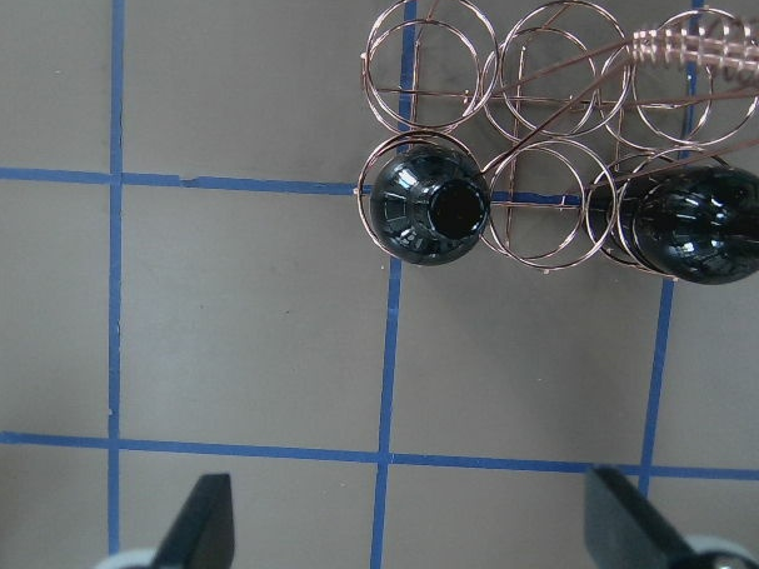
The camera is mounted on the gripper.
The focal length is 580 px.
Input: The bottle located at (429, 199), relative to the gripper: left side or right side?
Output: Right, that's it.
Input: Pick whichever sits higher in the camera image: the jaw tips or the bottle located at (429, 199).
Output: The bottle located at (429, 199) is higher in the camera image.
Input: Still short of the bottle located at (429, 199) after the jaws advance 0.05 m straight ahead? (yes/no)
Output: Yes.
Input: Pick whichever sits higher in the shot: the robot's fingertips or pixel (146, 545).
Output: In the shot, the robot's fingertips appear higher than pixel (146, 545).
